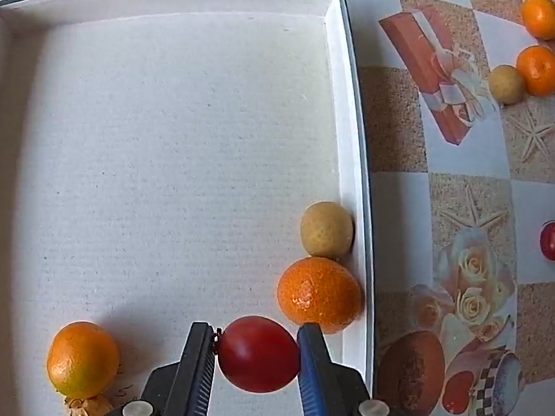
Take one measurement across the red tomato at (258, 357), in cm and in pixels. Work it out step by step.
Actual size ≈ 2.3 cm
Opposite edges: (253, 315), (263, 393)
Size in the image = √((263 − 253)² + (393 − 315)²) = 79 px
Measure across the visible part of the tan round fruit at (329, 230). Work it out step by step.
Actual size ≈ 2.6 cm
Opposite edges: (300, 230), (354, 230)
Size in the image = 354 − 300 = 54 px
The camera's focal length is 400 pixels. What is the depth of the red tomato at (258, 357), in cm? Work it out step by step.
Depth = focal length × actual size / size in the image = 400 × 2.3 / 79 = 11.6 cm
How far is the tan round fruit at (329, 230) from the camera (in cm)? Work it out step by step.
Depth = focal length × actual size / size in the image = 400 × 2.6 / 54 = 19.3 cm
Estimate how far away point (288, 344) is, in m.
0.110
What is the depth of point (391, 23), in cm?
21.8
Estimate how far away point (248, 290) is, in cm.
19.4
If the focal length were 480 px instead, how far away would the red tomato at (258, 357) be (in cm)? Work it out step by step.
Depth = focal length × actual size / size in the image = 480 × 2.3 / 79 = 14.0 cm
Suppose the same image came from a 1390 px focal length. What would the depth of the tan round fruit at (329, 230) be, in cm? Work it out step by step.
Depth = focal length × actual size / size in the image = 1390 × 2.6 / 54 = 66.9 cm
